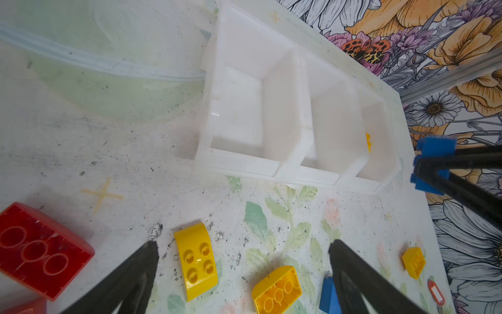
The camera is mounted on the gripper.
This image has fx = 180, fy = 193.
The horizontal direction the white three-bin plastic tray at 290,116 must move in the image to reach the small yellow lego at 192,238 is left.
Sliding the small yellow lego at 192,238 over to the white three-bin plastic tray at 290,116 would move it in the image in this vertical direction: up.
